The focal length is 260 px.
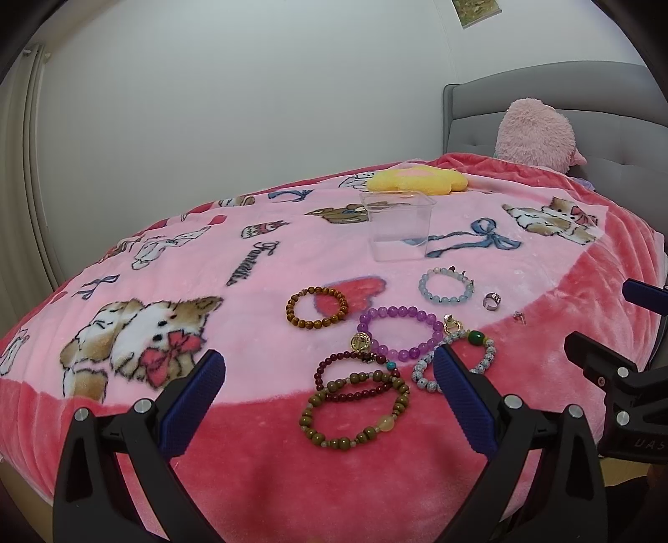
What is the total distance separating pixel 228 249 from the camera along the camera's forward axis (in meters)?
0.46

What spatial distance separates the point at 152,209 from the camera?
1231 millimetres

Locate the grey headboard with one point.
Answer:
(606, 109)

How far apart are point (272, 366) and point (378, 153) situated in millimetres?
1470

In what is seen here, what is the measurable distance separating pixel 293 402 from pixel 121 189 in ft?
5.65

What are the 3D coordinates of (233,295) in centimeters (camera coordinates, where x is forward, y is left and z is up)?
(30.4, 12.2, -1.9)

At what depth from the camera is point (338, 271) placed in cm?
32.8

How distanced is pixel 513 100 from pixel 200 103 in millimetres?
1643

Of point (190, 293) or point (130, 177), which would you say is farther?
point (130, 177)

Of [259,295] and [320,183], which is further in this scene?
[320,183]

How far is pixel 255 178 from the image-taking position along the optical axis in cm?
130.4

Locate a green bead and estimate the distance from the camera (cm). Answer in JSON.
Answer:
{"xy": [476, 338], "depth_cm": 18.8}

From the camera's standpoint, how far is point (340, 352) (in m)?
0.21

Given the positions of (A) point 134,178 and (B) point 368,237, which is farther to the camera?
(A) point 134,178

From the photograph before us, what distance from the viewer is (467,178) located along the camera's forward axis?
27.97 inches

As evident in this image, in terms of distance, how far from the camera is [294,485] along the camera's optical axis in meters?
0.12

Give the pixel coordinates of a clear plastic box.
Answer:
(399, 226)

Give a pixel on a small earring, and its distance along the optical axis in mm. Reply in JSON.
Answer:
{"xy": [520, 318], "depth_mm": 205}

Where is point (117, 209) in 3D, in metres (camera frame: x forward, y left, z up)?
(1.166, 1.354, 0.452)

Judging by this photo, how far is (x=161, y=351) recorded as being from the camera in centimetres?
22.2

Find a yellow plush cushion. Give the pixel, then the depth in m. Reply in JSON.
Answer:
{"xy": [418, 180], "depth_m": 0.641}

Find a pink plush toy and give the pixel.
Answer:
(537,134)

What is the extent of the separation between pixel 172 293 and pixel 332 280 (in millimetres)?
244
